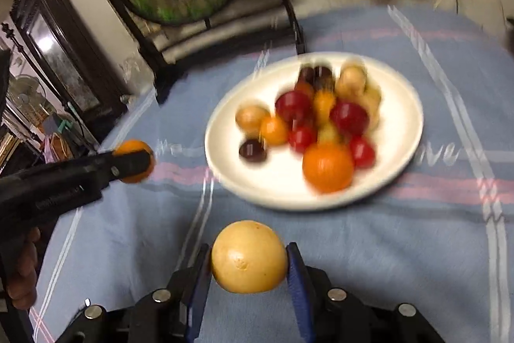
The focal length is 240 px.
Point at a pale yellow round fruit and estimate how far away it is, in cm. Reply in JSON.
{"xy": [250, 261], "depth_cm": 10.3}
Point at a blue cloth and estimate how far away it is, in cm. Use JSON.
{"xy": [436, 238], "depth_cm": 15.0}
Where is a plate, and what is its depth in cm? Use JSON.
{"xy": [276, 183], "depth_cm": 24.3}
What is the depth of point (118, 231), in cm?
30.9
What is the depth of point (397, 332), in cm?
5.8
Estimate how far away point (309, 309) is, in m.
0.073
